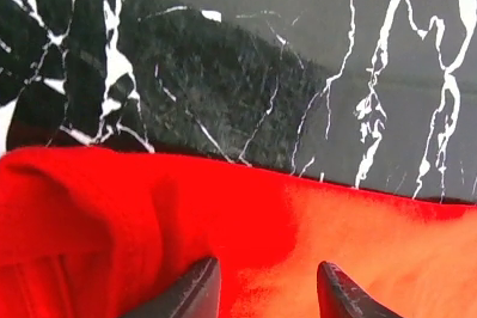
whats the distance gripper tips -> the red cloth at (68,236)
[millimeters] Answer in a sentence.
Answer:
The gap between the jaw tips and the red cloth is about 60 millimetres.
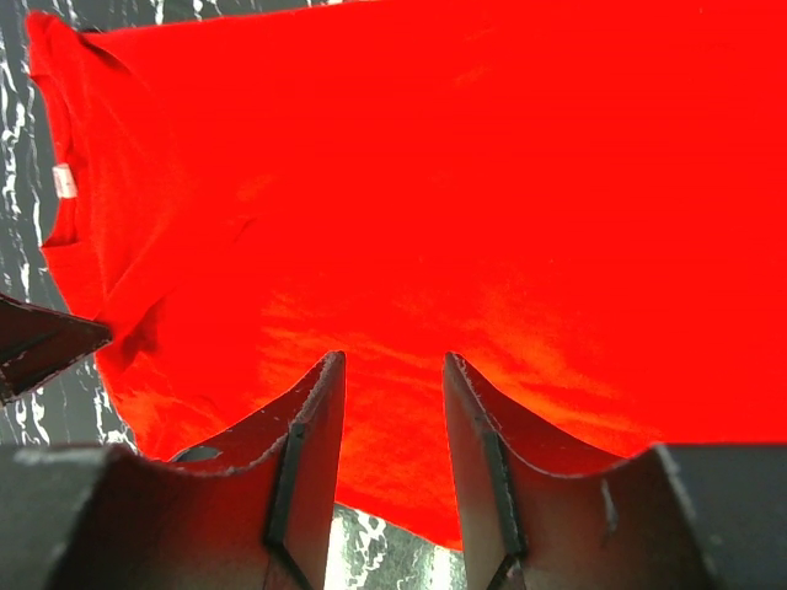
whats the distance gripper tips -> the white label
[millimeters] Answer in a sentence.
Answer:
The gap between the jaw tips and the white label is about 405 millimetres.
